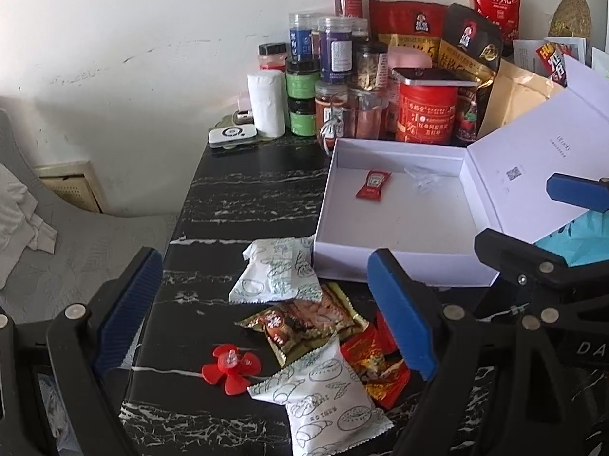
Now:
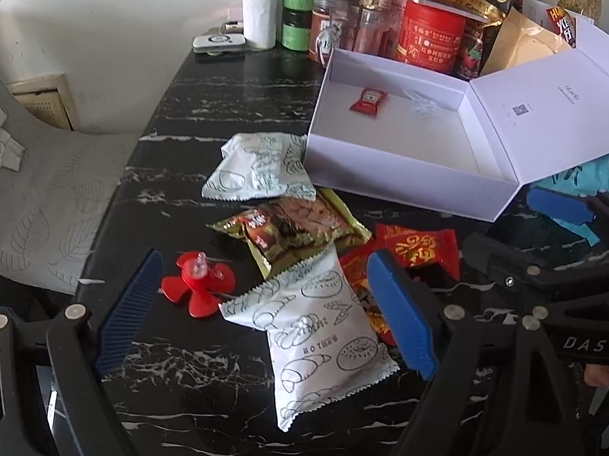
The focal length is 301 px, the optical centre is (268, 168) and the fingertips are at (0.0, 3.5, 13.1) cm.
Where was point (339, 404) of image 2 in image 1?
[343, 454]
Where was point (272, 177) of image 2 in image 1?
[285, 284]
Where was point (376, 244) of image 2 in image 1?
[374, 329]
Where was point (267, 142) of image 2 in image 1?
[279, 252]
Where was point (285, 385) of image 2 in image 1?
[299, 442]
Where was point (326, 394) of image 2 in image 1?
[332, 447]
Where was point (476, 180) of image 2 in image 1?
[467, 259]
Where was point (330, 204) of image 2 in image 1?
[336, 298]
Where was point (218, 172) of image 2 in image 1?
[241, 280]
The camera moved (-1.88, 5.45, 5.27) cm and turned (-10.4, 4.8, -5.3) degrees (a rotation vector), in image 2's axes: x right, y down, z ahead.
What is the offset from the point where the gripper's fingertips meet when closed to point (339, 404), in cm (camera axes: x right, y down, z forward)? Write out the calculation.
Match in image 1: (343, 454)
Lens distortion: too large to triangulate
Estimated depth ≈ 16.3 cm
Right of the camera ≈ 5.2 cm
Down from the camera ≈ 17.1 cm
From the fingertips = (right, down, depth) - fingertips = (5.2, 17.1, 16.3) - (0.0, 3.5, 13.1) = (5.2, 13.6, 3.2) cm
Would closing now pinch that exact spot? no
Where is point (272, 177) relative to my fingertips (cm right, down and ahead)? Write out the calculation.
Match in image 1: (285, 284)
Lens distortion: too large to triangulate
Estimated depth ≈ 25.1 cm
Right of the camera = (x - centre x) × depth / focal length = (272 - 268) × 25.1 / 301 = 0.3 cm
Down from the camera = (y - centre y) × depth / focal length = (177 - 168) × 25.1 / 301 = 0.8 cm
From the fingertips = (right, down, depth) - fingertips = (0.3, 0.8, 25.1) - (0.0, 3.5, 13.1) = (0.3, -2.7, 12.0) cm
Would closing now pinch that exact spot? no
